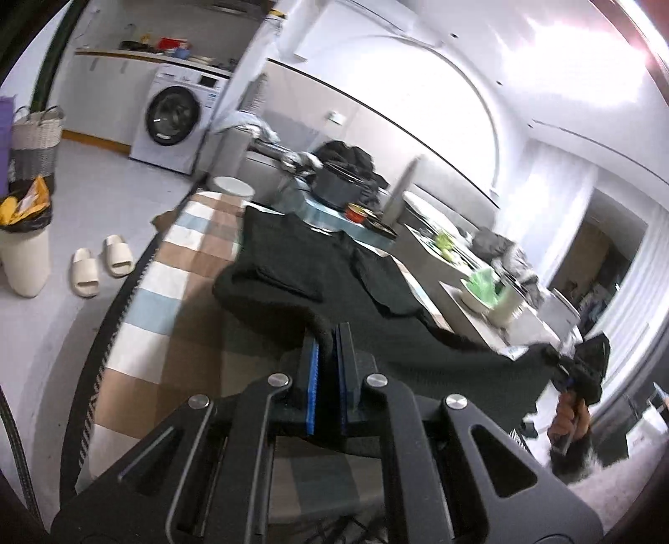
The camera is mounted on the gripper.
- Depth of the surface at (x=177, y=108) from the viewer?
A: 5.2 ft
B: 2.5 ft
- A
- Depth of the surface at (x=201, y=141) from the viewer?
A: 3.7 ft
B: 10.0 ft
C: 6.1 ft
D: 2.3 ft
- C
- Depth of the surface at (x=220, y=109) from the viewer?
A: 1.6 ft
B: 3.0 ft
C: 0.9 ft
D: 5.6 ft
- D
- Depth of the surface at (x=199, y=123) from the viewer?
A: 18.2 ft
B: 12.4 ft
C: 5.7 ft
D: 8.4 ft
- C
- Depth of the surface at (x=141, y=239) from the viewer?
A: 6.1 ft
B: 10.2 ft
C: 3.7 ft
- C
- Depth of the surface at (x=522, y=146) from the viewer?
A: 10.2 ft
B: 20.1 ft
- A
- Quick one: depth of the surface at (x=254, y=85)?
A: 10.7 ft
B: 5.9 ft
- B
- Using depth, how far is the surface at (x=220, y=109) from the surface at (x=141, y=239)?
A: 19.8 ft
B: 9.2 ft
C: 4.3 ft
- C
